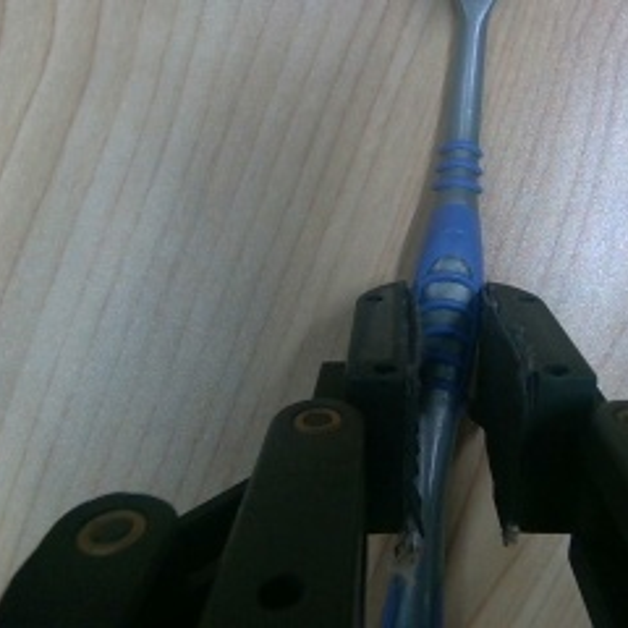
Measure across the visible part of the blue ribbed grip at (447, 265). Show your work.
Physical span: about 1.0 cm
Edge pixels: (420, 262), (482, 270)
Span in the image = sqrt((482 - 420)^2 + (270 - 262)^2) = 63 px
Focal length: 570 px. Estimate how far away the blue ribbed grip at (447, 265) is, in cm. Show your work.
Distance from the camera = focal length * physical span / span in the image = 570 * 1.0 / 63 = 9.0 cm
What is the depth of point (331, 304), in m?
0.113
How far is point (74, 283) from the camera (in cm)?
11.3
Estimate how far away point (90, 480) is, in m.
0.117
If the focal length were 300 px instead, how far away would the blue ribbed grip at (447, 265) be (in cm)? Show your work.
Distance from the camera = focal length * physical span / span in the image = 300 * 1.0 / 63 = 4.8 cm
